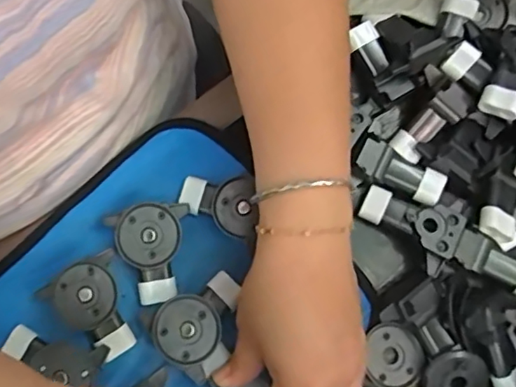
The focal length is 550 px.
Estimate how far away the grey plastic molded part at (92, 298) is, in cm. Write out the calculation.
Endpoints: (69, 266), (132, 347)
Actual span ≈ 6.7 cm
Apparent span = √((132 - 69)² + (347 - 266)²) = 103 px
Distance = focal length · actual span / apparent span = 550 · 6.7 / 103 = 35.8 cm
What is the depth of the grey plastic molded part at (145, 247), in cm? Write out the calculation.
Endpoints: (146, 202), (145, 306)
Actual span ≈ 7.0 cm
Apparent span = √((146 - 145)² + (306 - 202)²) = 104 px
Distance = focal length · actual span / apparent span = 550 · 7.0 / 104 = 37.0 cm
